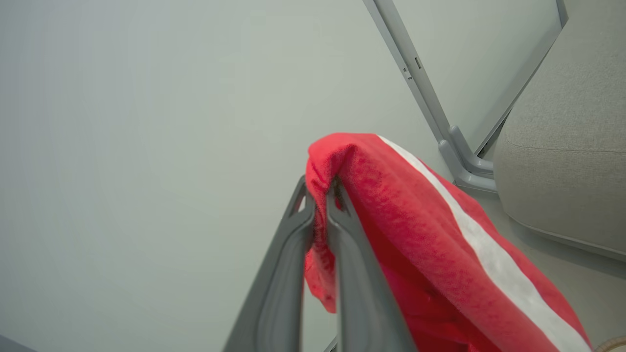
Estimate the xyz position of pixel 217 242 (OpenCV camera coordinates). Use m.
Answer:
(-0.184, 0.143, 0.460)

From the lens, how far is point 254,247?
0.50 metres

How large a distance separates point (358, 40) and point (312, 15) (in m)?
0.12

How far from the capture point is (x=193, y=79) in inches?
15.80

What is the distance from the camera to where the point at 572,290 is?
45.1 centimetres

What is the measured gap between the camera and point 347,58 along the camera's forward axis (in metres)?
0.55

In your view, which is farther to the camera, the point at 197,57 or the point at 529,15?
the point at 529,15

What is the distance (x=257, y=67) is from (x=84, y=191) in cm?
34.5

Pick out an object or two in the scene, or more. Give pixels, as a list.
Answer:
- cloth (440, 244)

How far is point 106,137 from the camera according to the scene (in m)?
0.35

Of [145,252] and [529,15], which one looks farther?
[529,15]

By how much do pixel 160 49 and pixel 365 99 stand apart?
0.43m

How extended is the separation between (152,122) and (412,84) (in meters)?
0.62

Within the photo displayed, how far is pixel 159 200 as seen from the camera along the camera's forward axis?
40.1 cm

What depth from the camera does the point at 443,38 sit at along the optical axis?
0.67 metres

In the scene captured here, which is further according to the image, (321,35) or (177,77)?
(321,35)

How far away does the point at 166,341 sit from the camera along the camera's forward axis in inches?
17.14

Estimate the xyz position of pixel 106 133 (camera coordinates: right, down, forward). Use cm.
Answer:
(-31.1, -5.2, 35.0)
